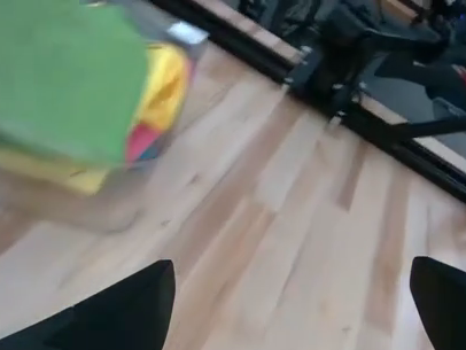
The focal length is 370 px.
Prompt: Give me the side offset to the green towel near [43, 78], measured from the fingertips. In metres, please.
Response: Looks like 0.174 metres to the left.

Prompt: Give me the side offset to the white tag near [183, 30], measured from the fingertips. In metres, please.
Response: Looks like 0.094 metres to the left.

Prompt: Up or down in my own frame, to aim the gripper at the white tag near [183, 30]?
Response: Move the gripper up.

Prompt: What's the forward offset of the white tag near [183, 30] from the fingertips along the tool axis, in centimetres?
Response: 36.1 centimetres ahead.

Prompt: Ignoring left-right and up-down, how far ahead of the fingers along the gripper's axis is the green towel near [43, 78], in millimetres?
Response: Estimated 201 millimetres.

